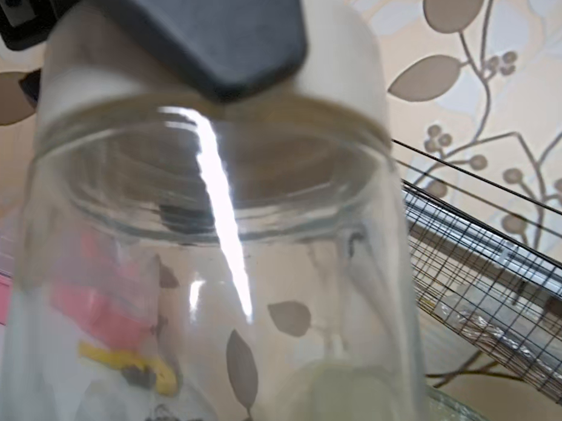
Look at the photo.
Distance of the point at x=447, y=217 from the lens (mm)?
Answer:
around 544 millimetres
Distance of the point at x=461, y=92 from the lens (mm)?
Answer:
around 593 millimetres
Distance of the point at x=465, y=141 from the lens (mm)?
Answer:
around 581 millimetres
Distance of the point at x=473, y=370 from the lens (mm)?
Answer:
around 534 millimetres
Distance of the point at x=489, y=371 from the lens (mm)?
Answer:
around 528 millimetres
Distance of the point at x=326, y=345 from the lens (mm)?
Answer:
around 73 millimetres
